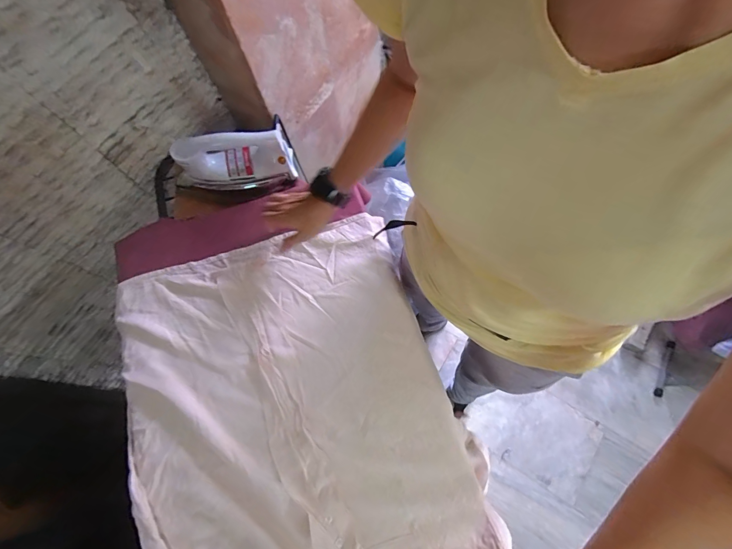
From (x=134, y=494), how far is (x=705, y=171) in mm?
683

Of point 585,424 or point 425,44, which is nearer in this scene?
point 425,44

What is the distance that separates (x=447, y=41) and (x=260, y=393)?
51.2 cm

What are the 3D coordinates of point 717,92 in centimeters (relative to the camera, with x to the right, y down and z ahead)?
(14.9, -7.7, 14.4)

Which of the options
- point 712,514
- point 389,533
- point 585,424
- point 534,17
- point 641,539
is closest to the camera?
point 534,17

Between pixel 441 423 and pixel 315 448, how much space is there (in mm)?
196

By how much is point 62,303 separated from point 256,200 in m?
0.46

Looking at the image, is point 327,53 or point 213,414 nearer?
point 213,414

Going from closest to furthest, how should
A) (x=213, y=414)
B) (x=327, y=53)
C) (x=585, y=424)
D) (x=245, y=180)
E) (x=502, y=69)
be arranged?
(x=502, y=69), (x=213, y=414), (x=245, y=180), (x=327, y=53), (x=585, y=424)

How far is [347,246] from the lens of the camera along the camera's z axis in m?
0.63

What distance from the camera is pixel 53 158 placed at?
55.8 centimetres

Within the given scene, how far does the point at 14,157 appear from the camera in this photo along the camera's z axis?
518mm

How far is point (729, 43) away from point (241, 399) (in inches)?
23.43

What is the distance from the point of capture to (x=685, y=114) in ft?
0.51

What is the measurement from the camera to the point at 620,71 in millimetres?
162

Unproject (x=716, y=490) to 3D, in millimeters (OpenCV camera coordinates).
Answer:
(282, 174, 273)

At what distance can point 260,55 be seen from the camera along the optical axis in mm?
604

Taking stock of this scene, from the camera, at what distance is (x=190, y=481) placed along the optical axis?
489 millimetres

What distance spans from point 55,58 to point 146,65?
0.454 ft

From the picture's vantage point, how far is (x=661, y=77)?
152 millimetres

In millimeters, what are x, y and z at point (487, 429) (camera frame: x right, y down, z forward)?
(452, 575, 1262)

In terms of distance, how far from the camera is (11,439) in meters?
0.70
